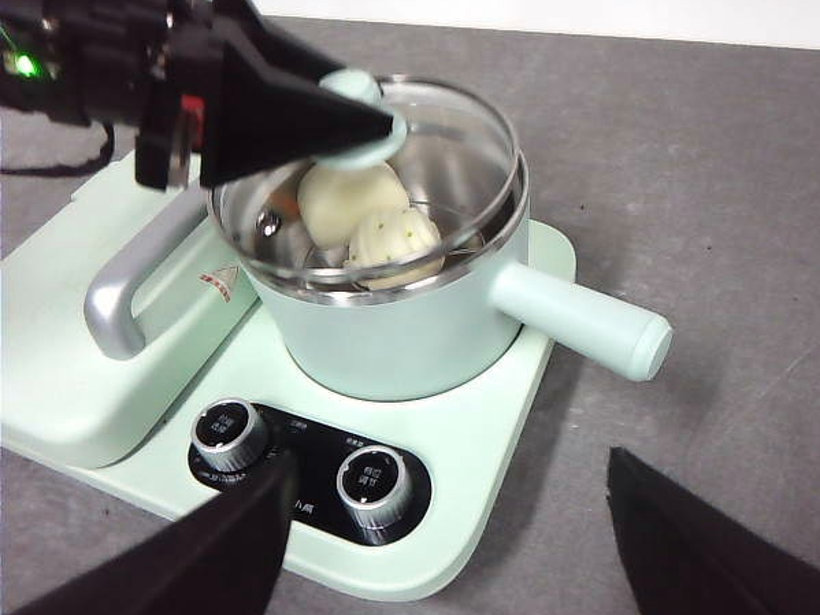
- Suppose a hand passes sideways just in front of the lens, blocking the small steamer at (399,340) later than the steel handle at (117,304). From which side, left or right, did it enter?
= left
- If you rotated the image a half turn, which side of the steel handle at (117,304) would the small steamer at (399,340) be on, right or left?
= left
